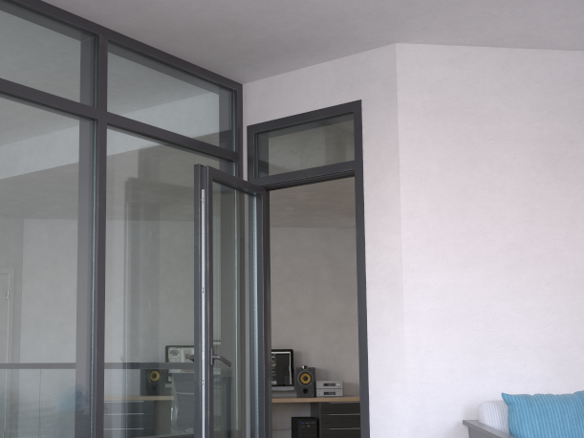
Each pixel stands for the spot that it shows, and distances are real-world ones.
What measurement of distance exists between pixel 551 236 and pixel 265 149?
192cm

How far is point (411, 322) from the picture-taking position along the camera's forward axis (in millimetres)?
4923

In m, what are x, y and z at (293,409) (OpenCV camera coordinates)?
(0.02, 2.16, 9.51)

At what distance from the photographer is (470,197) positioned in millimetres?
5122

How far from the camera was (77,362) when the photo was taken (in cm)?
444

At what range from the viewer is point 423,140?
16.9ft

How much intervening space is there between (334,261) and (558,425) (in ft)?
18.2

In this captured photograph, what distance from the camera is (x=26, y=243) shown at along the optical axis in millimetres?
4278

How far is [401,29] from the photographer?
16.4ft

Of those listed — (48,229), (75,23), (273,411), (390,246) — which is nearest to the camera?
(48,229)

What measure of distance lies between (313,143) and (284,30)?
82 cm

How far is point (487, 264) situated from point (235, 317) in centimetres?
156

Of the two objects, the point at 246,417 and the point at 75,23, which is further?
the point at 246,417

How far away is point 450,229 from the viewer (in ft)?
16.6

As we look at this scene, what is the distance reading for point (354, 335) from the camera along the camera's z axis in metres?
9.79

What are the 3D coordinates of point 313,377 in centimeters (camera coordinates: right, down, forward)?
(23, 176, 933)

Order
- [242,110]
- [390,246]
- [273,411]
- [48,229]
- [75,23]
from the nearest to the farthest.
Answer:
[48,229] < [75,23] < [390,246] < [242,110] < [273,411]

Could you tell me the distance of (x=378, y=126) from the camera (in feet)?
17.1

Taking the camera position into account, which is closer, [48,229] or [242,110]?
[48,229]

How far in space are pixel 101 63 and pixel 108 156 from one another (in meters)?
0.52

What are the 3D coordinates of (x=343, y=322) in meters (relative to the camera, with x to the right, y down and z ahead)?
(0.60, 1.20, 9.79)

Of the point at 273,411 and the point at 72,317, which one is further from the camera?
the point at 273,411

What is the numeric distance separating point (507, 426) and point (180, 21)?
9.49ft
